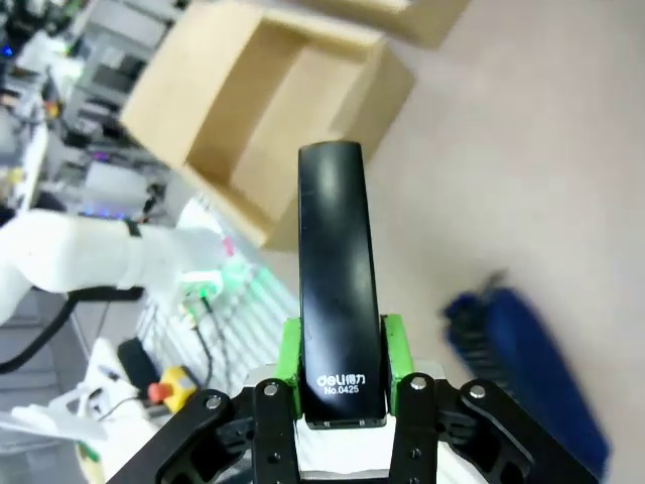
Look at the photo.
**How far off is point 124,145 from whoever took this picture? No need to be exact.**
About 1848 mm.

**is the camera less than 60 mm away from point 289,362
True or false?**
False.

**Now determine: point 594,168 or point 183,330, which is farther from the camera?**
Point 183,330.

